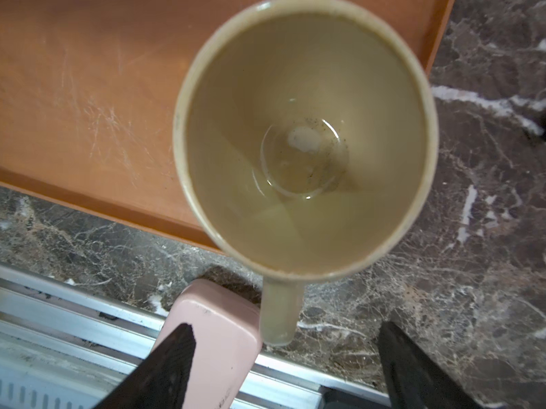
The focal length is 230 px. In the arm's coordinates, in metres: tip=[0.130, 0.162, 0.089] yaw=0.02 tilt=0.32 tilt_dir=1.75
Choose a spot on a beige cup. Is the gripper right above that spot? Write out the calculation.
Beige cup: at (305, 132)
Spot straight below the gripper: (285, 331)
Gap right in the picture ≈ 0.010 m
Gap up in the picture ≈ 0.086 m
Picture right, in the arm's axes = (cos(yaw), sin(yaw)) = (cos(0.02), sin(0.02)) = (1.000, 0.020)
Picture up, in the arm's axes = (-sin(yaw), cos(yaw)) = (-0.020, 1.000)
Move = gap right * picture right + gap up * picture up = 0.010 * (1.000, 0.020) + 0.086 * (-0.020, 1.000) = (0.008, 0.086) m
Target = tip + move = (0.130, 0.162) + (0.008, 0.086) = (0.138, 0.248) m
Length of the move = sqrt(0.008^2 + 0.086^2) = 0.086 m
Lined up (within 0.02 m)? 0.086 >= 0.02, so no
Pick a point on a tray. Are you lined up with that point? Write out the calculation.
Tray: at (71, 71)
Spot straight below the gripper: (285, 331)
Gap right in the picture ≈ -0.154 m
Gap up in the picture ≈ 0.125 m
Picture right, in the arm's axes = (cos(yaw), sin(yaw)) = (cos(0.02), sin(0.02)) = (1.000, 0.020)
Picture up, in the arm's axes = (-sin(yaw), cos(yaw)) = (-0.020, 1.000)
Move = gap right * picture right + gap up * picture up = -0.154 * (1.000, 0.020) + 0.125 * (-0.020, 1.000) = (-0.157, 0.122) m
Target = tip + move = (0.130, 0.162) + (-0.157, 0.122) = (-0.027, 0.284) m
Length of the move = sqrt((-0.157)^2 + 0.122^2) = 0.199 m
Lined up (within 0.02 m)? 0.199 >= 0.02, so no
